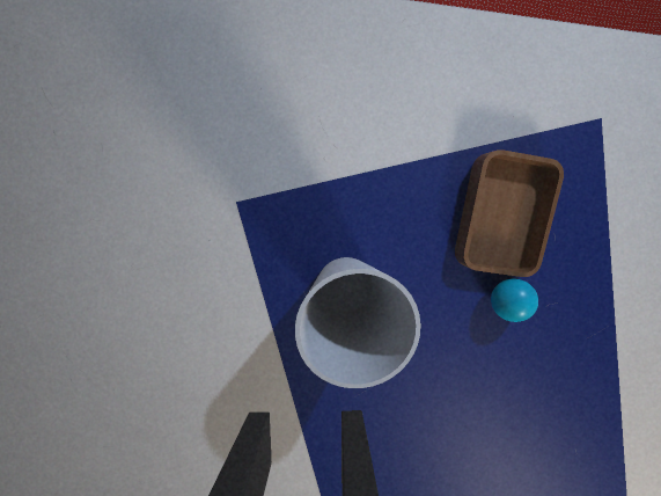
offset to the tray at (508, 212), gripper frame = Right 17.1 centimetres / up 6.2 centimetres / forward 22.1 centimetres.
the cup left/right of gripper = Right.
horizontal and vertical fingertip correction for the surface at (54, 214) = Left 23.1 centimetres / up 6.1 centimetres.
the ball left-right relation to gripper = Right.
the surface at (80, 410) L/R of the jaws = Left.
